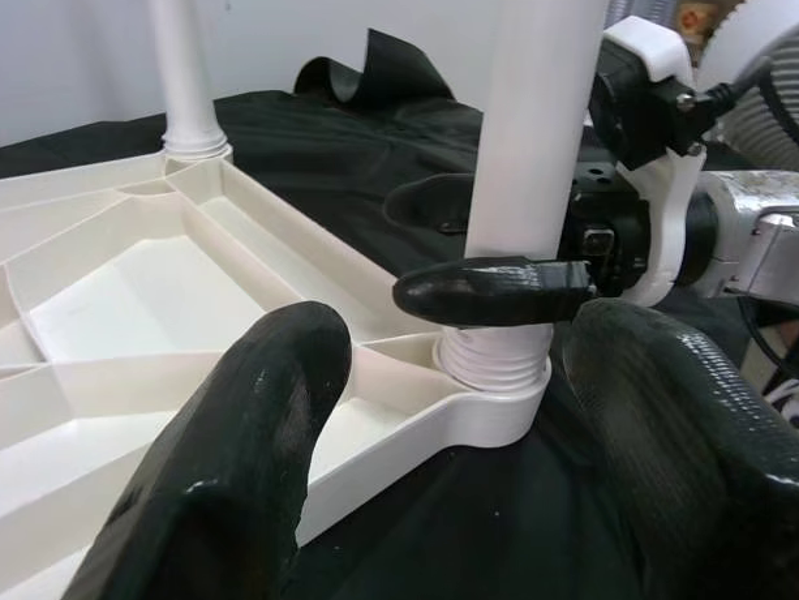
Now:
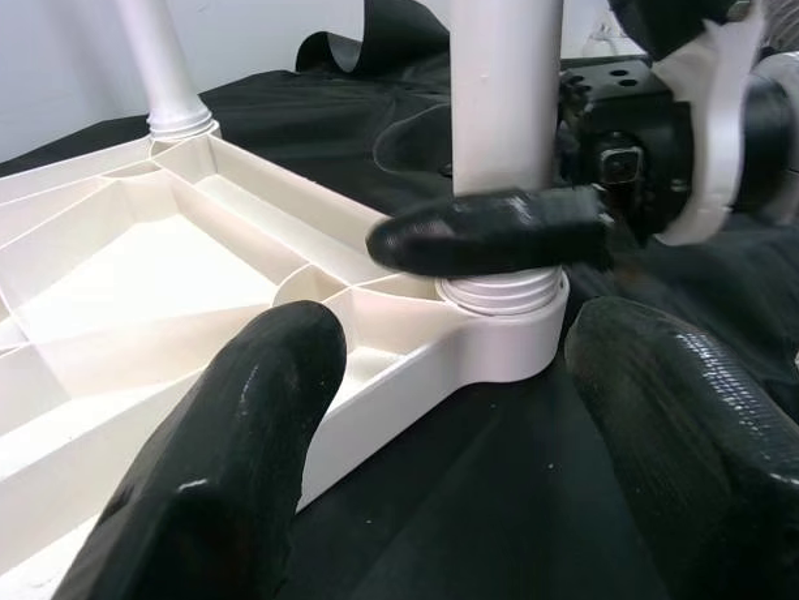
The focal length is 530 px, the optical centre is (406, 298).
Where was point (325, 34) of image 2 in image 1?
[326, 61]
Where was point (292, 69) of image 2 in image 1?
[290, 91]
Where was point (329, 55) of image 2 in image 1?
[327, 82]
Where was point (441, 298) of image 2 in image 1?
[437, 367]
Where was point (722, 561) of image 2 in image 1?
on the gripper
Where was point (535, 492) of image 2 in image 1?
[502, 548]
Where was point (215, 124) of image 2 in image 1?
[228, 149]
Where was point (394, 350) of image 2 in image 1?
[389, 410]
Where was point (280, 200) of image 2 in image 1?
[285, 236]
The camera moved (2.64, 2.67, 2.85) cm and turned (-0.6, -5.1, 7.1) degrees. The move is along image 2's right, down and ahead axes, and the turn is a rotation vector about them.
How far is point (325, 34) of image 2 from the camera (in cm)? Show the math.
In image 1: (326, 61)
Lens distortion: small
Without the rotation = (326, 61) rotated by (0.6, 5.1, -7.1) degrees = (345, 66)
Shift in y = 66 − 34 = 32 px
Pixels from centre = 66 − 298 = -232 px
Depth = (focal length × move down − pixels from centre × move ahead) ÷ shift = (530 × 2.67 − (-232) × 2.85) ÷ 32 = (1415.1 − (-661.2)) ÷ 32 = 2076.3 ÷ 32 = 64.9 cm
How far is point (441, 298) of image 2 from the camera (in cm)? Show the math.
In image 1: (437, 367)
Lens distortion: small
Without the rotation = (437, 367) rotated by (0.6, 5.1, -7.1) degrees = (493, 355)
Shift in y = 355 − 298 = 57 px
Pixels from centre = 355 − 298 = 57 px
Depth = (focal length × move down − pixels from centre × move ahead) ÷ shift = (530 × 2.67 − 57 × 2.85) ÷ 57 = (1415.1 − 162.45) ÷ 57 = 1252.65 ÷ 57 = 22.0 cm
